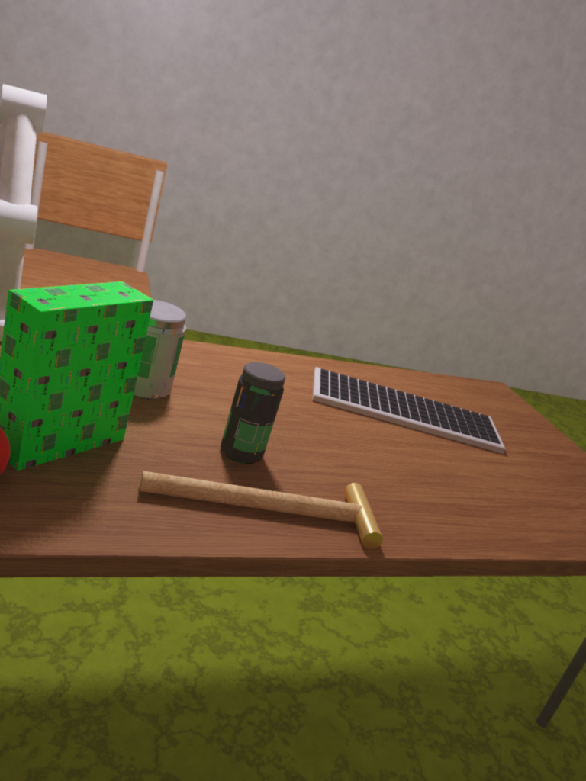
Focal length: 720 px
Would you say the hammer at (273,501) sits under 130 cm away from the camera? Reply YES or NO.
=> YES
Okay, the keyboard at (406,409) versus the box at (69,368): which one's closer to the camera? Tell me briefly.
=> The box is closer.
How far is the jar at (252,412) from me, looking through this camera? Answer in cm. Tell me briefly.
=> The jar at (252,412) sits about 97.5 cm away.
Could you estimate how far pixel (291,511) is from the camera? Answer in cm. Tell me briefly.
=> Depth: 92.6 cm.
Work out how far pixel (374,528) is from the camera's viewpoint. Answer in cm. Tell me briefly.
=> 91.2 cm or so.
